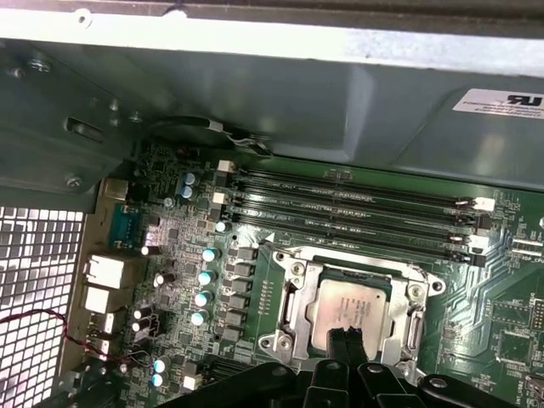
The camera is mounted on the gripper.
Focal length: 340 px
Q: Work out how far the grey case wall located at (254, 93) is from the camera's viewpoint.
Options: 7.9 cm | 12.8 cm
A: 12.8 cm
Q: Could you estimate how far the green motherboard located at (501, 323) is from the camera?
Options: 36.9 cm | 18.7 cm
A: 18.7 cm
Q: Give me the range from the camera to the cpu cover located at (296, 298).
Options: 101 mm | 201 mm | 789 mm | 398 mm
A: 201 mm
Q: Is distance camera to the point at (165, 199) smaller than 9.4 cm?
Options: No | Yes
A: No
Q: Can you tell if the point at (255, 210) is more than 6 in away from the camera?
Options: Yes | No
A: Yes
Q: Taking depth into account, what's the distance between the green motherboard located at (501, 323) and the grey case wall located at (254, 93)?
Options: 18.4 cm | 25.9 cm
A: 18.4 cm
